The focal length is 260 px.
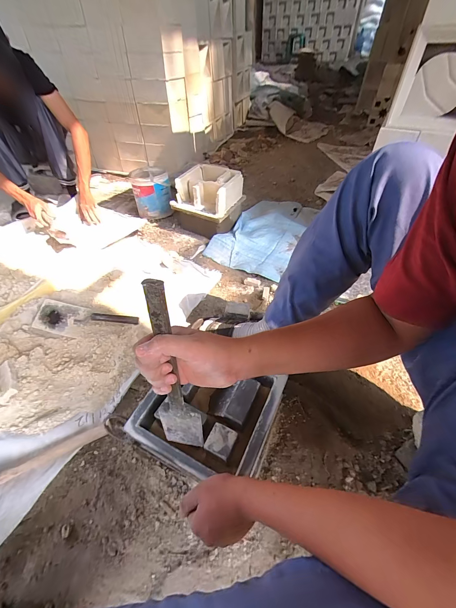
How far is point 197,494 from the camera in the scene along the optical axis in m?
0.403

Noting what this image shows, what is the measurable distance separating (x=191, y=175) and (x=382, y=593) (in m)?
1.217

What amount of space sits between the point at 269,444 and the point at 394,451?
10.06 inches

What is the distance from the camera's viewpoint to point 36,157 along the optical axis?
126.2cm

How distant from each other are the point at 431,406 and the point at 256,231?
0.901 meters

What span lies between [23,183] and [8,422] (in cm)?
116.2

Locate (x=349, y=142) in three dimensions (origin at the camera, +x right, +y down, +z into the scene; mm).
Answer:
(1011, -1338, 2182)

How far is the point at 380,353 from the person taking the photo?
378 mm

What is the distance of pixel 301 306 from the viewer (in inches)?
21.90

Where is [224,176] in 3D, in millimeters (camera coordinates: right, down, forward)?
(-13, -522, 1072)

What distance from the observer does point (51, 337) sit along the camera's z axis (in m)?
0.766

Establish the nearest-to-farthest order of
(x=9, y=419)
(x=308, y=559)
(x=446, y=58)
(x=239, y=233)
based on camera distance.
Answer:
1. (x=308, y=559)
2. (x=9, y=419)
3. (x=446, y=58)
4. (x=239, y=233)

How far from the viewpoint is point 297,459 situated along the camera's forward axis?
0.551 meters

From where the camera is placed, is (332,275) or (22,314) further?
(22,314)

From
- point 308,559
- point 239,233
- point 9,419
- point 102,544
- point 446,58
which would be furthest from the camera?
point 239,233

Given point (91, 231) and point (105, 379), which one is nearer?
point (105, 379)

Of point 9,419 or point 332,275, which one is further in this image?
point 9,419

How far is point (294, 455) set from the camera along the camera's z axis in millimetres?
558

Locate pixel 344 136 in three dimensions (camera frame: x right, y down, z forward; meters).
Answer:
(1.011, -1.455, 2.276)

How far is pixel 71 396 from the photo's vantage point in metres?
0.643

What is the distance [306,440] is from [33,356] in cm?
70.3

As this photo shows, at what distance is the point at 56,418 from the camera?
58.9 cm

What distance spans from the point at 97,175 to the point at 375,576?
1.948 metres
